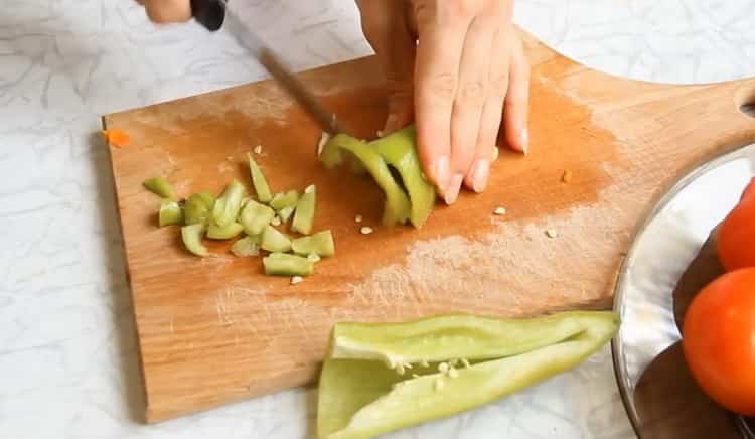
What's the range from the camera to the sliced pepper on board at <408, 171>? 67.6 centimeters
